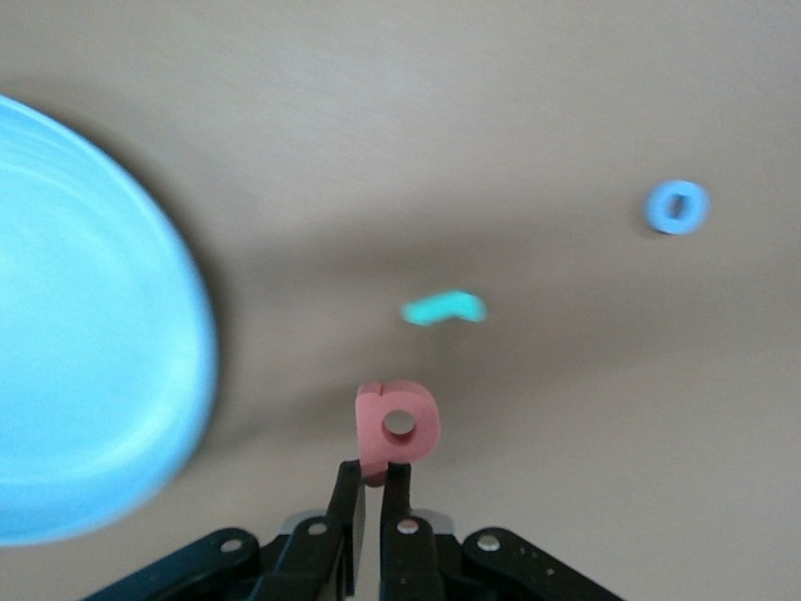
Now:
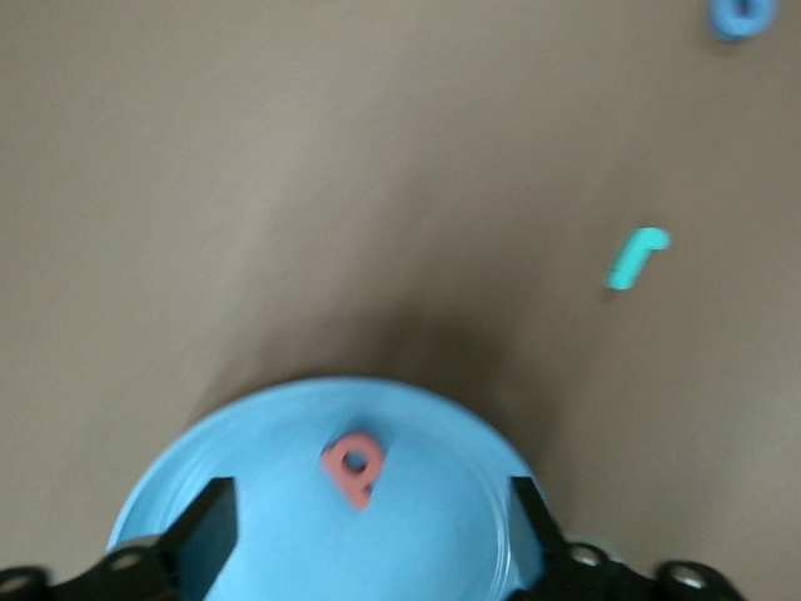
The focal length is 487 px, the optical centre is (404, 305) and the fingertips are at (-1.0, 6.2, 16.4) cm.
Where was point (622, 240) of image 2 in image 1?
[446, 288]
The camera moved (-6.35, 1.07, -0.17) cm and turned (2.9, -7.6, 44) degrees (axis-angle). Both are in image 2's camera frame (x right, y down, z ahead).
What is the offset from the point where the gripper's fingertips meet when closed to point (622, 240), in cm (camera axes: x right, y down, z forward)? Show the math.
In image 1: (446, 288)
Lens distortion: small
Without the rotation = (446, 288) rotated by (-2.9, 7.6, -44) degrees = (491, 262)
Disparity in x = 491 − 622 = -131 px
Pixels from centre = 491 − 404 = 87 px
Depth = (focal length × move right − pixels from centre × move ahead) ÷ disparity = (487 × (-6.35) − 87 × (-0.17)) ÷ (-131) = (-3092.45 − (-14.79)) ÷ (-131) = -3077.66 ÷ (-131) = 23.5 cm
Right of the camera = (x − centre x) × depth ÷ focal length = (622 − 404) × 23.5 ÷ 487 = 10.5 cm
Down from the camera = (y − centre y) × depth ÷ focal length = (240 − 305) × 23.5 ÷ 487 = -3.1 cm
From the fingertips = (right, down, depth) − fingertips = (10.5, -3.1, 23.5) − (-1.0, 6.2, 16.4) = (11.5, -9.3, 7.1) cm
If I closed now, would that point be between the fingertips? no
